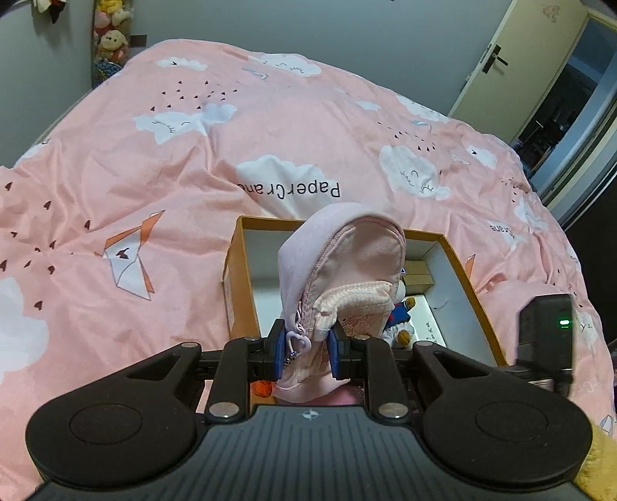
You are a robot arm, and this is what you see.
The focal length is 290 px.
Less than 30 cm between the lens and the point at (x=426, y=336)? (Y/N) N
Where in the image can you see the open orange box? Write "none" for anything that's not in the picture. (x=238, y=247)
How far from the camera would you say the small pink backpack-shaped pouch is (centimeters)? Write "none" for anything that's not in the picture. Along the camera's viewing axis, the small pink backpack-shaped pouch is 13.4 cm out.
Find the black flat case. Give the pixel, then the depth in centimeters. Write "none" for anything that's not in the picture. none
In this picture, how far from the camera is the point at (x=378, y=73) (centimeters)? Looking through the camera, the point at (x=378, y=73) is about 160.4 cm away.
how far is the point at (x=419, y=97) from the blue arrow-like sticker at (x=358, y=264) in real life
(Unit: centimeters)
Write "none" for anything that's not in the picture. none
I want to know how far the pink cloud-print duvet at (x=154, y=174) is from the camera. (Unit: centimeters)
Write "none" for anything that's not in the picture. From the viewpoint of this photo, the pink cloud-print duvet at (x=154, y=174) is 37.1 cm away.
